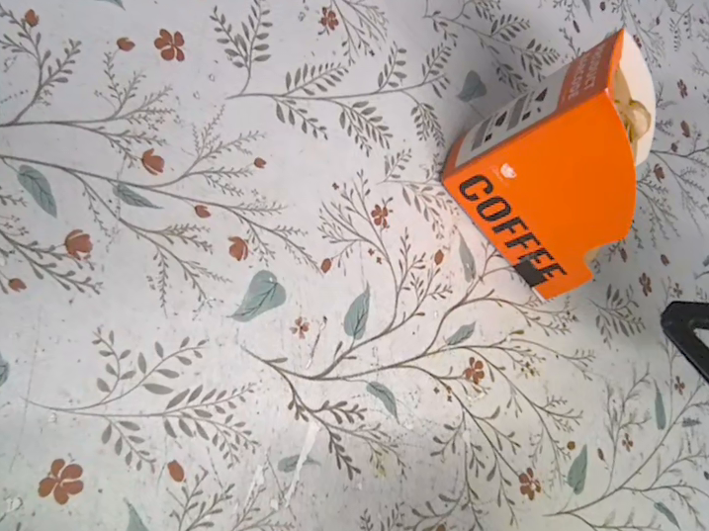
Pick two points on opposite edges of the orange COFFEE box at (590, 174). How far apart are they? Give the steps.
Real span ≈ 9.1 cm
Edge pixels: (524, 95), (632, 224)
Apparent span = sqrt((632 - 524)^2 + (224 - 95)^2) = 168 px
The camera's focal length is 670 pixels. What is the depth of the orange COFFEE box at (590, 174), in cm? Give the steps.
Distance = focal length * real span / apparent span = 670 * 9.1 / 168 = 36.3 cm
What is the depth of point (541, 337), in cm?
44.7
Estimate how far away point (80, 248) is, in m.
0.290
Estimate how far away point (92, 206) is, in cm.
29.7
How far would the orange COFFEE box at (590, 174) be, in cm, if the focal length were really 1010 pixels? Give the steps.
Distance = focal length * real span / apparent span = 1010 * 9.1 / 168 = 54.7 cm
